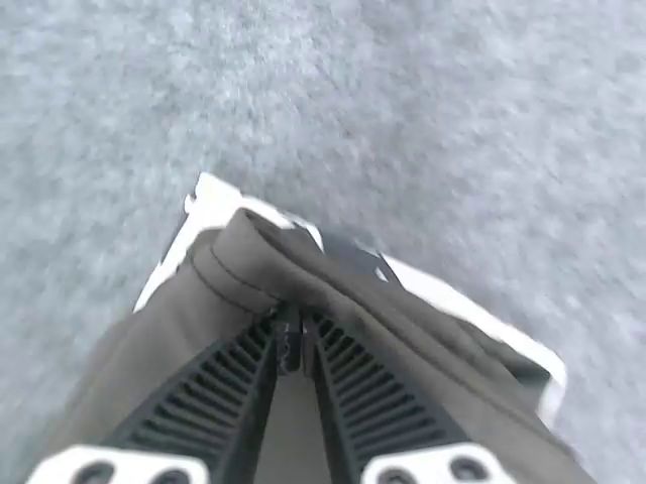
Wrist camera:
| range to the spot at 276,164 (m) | 0.166 |
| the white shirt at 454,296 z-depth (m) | 0.190 |
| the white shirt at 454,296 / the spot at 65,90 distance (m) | 0.159 |
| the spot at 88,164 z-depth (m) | 0.145 |
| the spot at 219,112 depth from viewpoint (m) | 0.160 |
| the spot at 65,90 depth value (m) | 0.144 |
